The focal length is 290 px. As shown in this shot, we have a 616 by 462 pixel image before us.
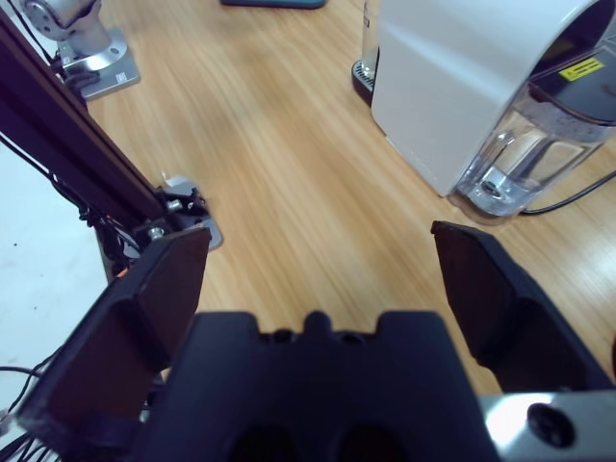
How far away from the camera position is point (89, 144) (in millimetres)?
217

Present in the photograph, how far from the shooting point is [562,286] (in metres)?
0.317

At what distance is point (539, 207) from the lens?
14.19 inches

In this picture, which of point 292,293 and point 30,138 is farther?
point 292,293

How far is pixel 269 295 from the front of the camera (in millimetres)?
322

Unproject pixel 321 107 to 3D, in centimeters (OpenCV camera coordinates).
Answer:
(0.9, -21.5, 44.8)

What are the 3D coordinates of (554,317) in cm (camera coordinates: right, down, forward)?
(5.8, 1.8, 6.8)

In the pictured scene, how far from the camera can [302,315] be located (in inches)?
12.21

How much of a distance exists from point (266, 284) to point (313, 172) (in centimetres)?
16.8

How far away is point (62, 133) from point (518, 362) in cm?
28.8

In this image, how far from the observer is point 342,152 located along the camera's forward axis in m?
0.407

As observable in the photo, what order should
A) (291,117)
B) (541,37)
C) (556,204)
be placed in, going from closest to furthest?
(541,37) < (556,204) < (291,117)

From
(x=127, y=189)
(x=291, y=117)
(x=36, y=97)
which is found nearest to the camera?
(x=36, y=97)

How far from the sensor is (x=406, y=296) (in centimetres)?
31.7

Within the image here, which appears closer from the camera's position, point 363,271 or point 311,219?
point 363,271

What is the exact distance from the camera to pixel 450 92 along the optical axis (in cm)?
28.1

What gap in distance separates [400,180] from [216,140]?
10.79 inches

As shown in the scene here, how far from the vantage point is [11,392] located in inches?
11.16

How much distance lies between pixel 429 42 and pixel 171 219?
0.327 metres

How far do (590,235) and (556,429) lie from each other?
1.370 feet

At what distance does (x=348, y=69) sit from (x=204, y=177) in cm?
30.6

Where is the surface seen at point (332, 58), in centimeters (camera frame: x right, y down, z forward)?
(2.9, -32.6, 49.9)

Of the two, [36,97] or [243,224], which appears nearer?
[36,97]
